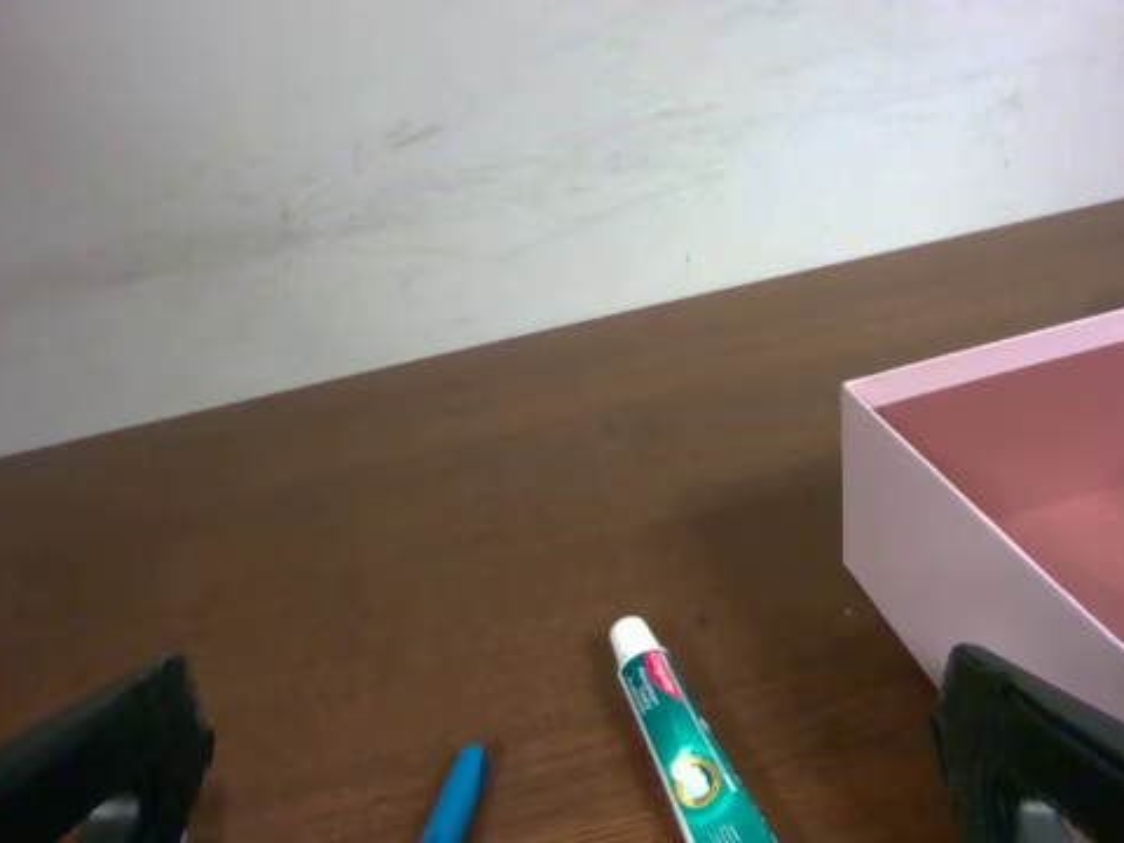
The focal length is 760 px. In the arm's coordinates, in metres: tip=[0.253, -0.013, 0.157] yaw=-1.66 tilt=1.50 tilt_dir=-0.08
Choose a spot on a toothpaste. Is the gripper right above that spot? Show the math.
Toothpaste: at (701, 771)
Where the gripper would land: below the image
Offset right in the image ≈ 0.013 m
Offset up in the image ≈ 0.090 m
Image right, in the arm's axes = (cos(yaw), sin(yaw)) = (cos(-1.66), sin(-1.66)) = (-0.089, -0.996)
Image up, in the arm's axes = (-sin(yaw), cos(yaw)) = (0.996, -0.089)
Move = offset right × image right + offset up × image up = 0.013 × (-0.089, -0.996) + 0.090 × (0.996, -0.089) = (0.088, -0.021) m
Target = tip + move = (0.253, -0.013) + (0.088, -0.021) = (0.341, -0.034) m
Distance to move = √(0.088² + (-0.021)²) = 0.090 m
Lined up (within 0.02 m)? 0.090 ≥ 0.02, so no
